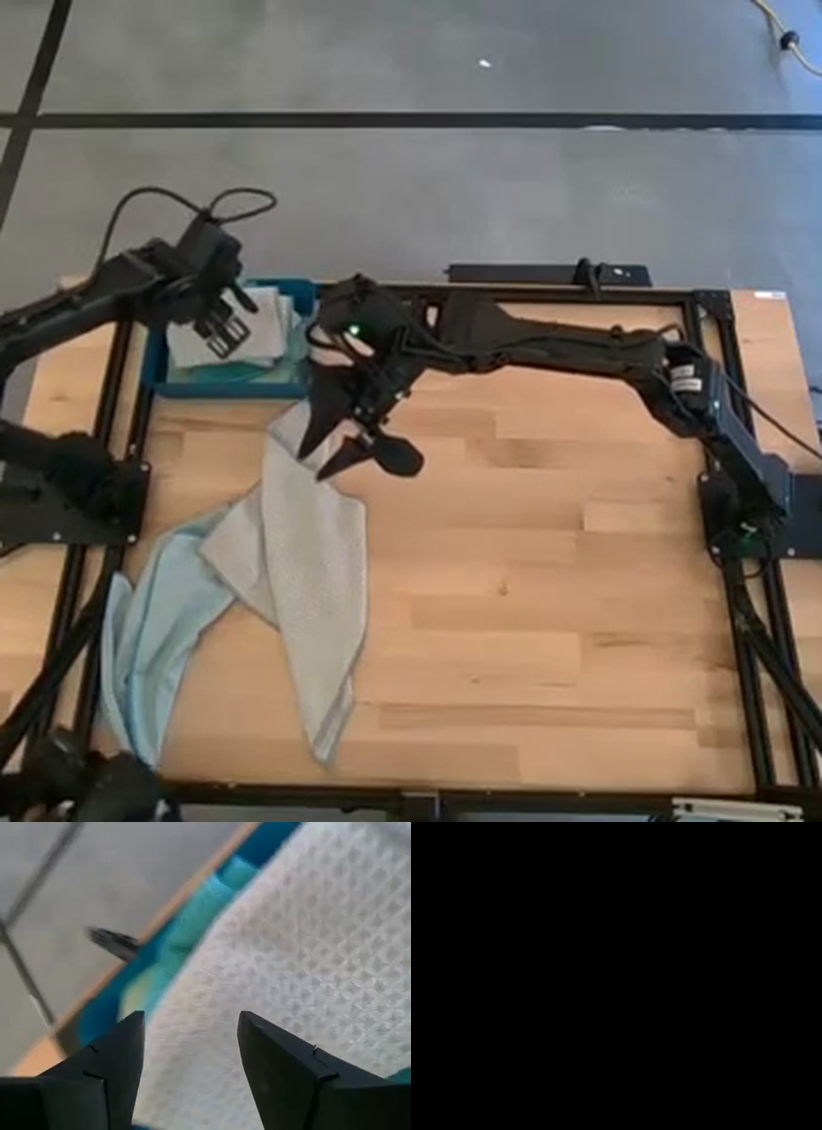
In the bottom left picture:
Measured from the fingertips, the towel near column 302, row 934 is 7.7 centimetres away.
